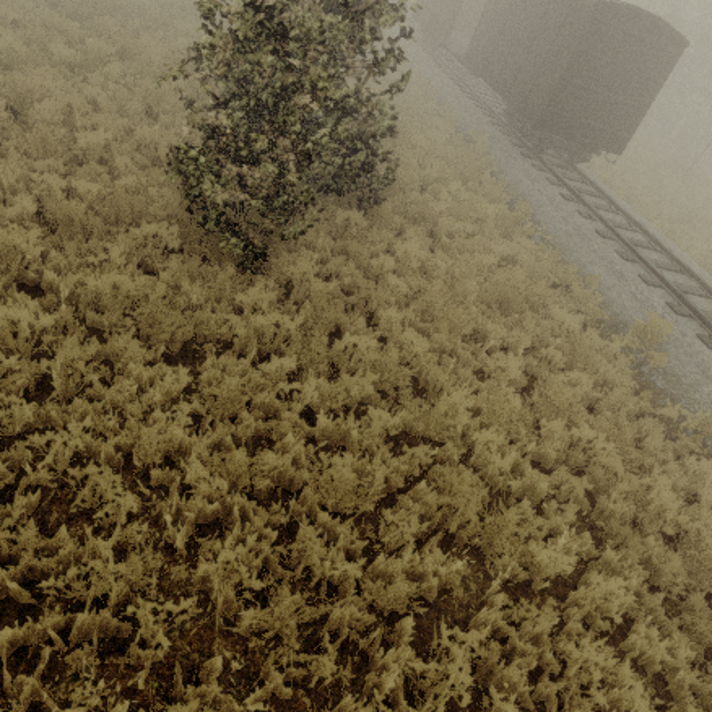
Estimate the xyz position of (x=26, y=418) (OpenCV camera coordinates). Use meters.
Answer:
(-2.90, 0.51, 5.04)

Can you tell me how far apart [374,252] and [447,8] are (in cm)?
2020

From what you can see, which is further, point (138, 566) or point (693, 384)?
point (693, 384)

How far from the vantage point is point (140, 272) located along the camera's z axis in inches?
275

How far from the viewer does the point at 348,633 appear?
4815mm

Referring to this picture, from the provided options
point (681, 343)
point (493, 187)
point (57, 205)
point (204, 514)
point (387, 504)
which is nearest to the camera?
point (204, 514)

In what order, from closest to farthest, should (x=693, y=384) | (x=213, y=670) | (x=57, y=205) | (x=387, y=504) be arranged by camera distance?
(x=213, y=670)
(x=387, y=504)
(x=57, y=205)
(x=693, y=384)

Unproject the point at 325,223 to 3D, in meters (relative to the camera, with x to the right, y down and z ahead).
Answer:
(-0.54, -2.49, 9.51)

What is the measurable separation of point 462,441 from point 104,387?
4.14m

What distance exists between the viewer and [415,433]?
22.0 ft

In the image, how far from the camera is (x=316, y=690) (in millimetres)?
4452

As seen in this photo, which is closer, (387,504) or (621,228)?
(387,504)

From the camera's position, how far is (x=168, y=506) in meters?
4.98

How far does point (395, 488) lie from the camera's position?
578 cm

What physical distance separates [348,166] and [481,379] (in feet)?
14.9

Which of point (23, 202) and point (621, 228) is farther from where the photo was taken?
point (621, 228)

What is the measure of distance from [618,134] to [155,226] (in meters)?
14.7

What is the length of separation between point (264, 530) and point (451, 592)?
75.8 inches

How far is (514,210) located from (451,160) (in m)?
2.94

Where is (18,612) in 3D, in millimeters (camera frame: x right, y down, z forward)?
(-2427, 1821, 4310)

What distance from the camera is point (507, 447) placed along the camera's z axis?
21.5 feet

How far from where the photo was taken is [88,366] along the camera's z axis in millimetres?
5689

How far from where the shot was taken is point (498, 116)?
1892 cm
